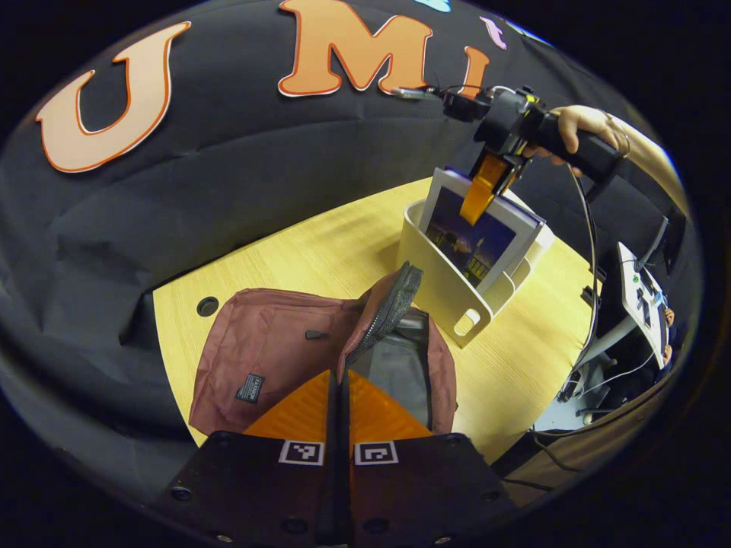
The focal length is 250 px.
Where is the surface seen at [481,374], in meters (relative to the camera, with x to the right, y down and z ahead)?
(0.226, 0.210, 0.386)

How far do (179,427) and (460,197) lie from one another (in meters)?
0.810

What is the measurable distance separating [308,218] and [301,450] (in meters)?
0.648

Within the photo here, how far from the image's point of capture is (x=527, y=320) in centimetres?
46.5

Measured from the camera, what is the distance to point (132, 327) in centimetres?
35.8

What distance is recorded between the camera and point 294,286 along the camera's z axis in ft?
1.676

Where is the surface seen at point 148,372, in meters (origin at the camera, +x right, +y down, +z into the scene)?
(-0.504, 0.271, 0.358)

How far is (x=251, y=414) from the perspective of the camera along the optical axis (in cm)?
25.8

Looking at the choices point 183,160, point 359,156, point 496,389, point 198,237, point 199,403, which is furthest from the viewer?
point 359,156

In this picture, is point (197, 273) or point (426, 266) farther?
point (197, 273)

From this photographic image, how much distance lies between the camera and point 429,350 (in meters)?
0.375

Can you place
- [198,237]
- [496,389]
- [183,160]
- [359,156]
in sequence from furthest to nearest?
[359,156] → [198,237] → [496,389] → [183,160]

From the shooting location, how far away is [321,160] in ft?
1.585

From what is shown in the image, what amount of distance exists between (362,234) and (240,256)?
0.320 m

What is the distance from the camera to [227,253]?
54.4 cm

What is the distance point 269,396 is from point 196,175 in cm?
43.4

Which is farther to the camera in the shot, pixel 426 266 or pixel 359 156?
pixel 359 156

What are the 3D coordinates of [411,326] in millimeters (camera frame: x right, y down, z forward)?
(78, 98, 389)

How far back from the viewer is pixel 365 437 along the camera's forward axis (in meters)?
0.076

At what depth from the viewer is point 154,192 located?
0.282m

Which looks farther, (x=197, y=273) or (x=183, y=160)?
(x=197, y=273)

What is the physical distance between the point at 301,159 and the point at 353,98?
18.9cm

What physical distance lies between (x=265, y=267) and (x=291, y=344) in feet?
0.888
